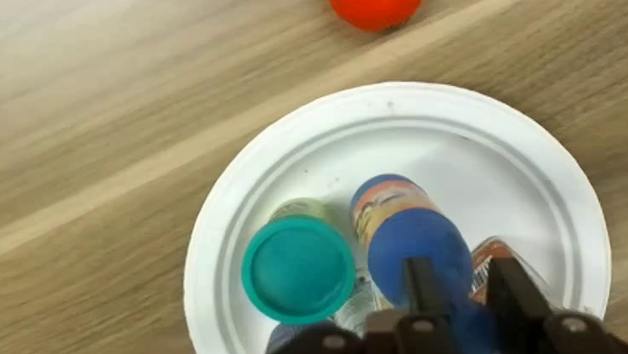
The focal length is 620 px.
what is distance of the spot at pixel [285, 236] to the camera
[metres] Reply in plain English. Close to 0.277m.
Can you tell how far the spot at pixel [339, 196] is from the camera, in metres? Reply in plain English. About 0.323m.
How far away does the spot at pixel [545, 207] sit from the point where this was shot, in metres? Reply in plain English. 0.311m or so.
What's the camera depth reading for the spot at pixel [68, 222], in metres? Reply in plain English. About 0.331m.
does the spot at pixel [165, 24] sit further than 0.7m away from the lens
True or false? False
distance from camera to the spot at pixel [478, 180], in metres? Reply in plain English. Approximately 0.319m.
